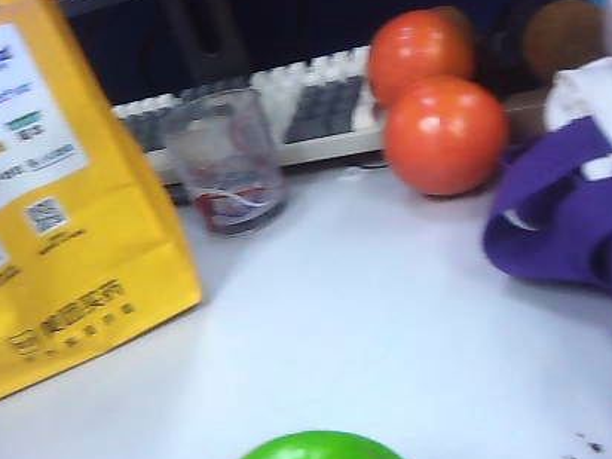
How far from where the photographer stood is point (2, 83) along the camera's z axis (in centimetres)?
33.3

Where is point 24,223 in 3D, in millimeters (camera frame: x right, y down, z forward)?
(-157, -3, 367)

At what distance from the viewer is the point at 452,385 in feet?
1.04

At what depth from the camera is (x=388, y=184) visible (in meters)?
0.50

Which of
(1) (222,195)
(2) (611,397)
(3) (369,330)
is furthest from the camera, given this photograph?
(1) (222,195)

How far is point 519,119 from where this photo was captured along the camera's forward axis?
0.45 meters

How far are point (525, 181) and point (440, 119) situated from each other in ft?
0.29

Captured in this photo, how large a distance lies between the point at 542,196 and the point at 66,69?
25.0cm

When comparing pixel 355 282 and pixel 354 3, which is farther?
pixel 354 3

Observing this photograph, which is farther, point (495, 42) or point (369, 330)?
point (495, 42)

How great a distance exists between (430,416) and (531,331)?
0.07 meters

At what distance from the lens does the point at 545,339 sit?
1.062ft

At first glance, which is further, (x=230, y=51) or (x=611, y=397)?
(x=230, y=51)

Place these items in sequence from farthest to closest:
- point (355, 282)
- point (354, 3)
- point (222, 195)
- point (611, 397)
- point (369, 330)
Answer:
point (354, 3) > point (222, 195) > point (355, 282) > point (369, 330) > point (611, 397)

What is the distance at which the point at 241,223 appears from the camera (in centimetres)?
49.6

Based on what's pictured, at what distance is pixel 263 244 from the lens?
480 millimetres

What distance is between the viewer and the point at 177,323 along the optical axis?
1.401 ft

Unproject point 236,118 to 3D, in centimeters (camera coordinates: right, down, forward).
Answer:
(-4.8, -7.8, 47.1)

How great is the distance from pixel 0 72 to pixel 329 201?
250 millimetres

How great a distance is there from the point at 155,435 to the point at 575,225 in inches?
8.94

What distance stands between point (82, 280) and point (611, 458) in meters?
0.28

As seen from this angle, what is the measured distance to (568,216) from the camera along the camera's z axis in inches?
12.25

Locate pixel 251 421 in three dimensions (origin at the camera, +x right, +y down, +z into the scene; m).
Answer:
(-0.027, 0.095, 0.333)
